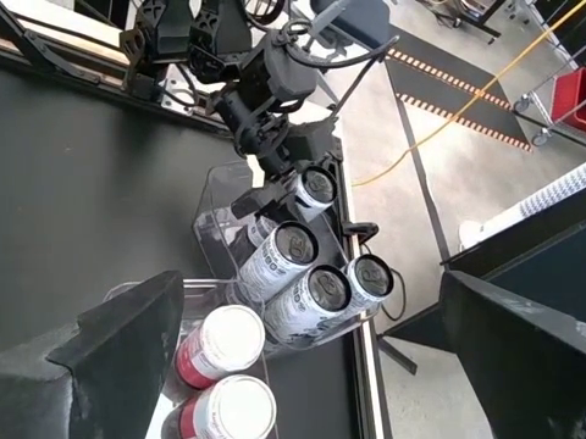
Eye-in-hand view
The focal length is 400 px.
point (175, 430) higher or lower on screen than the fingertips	lower
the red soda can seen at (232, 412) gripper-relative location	left: 4.8 centimeters / down: 22.3 centimeters / forward: 16.9 centimeters
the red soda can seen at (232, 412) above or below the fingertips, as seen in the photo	below
